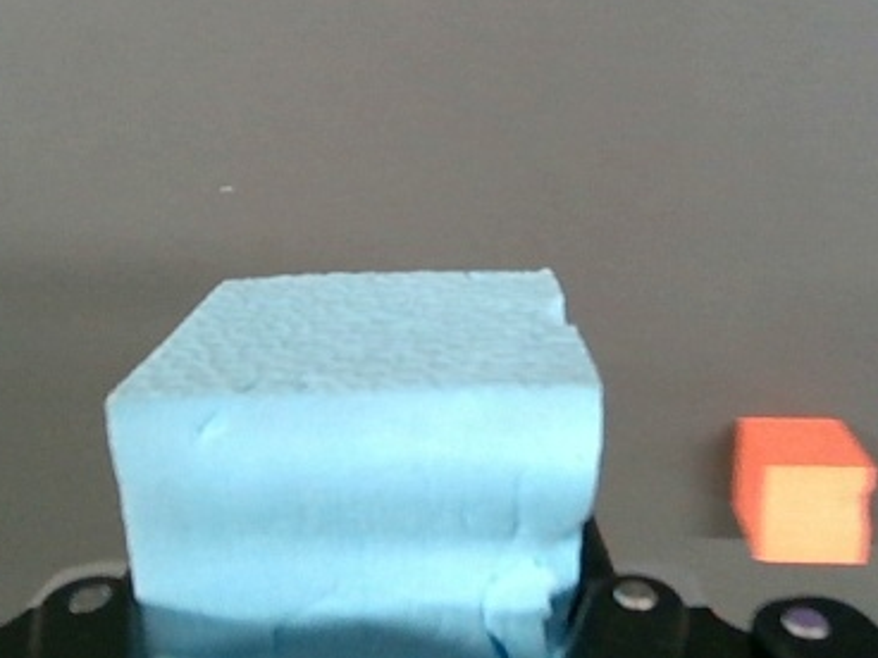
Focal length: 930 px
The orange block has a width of 8.5 centimeters.
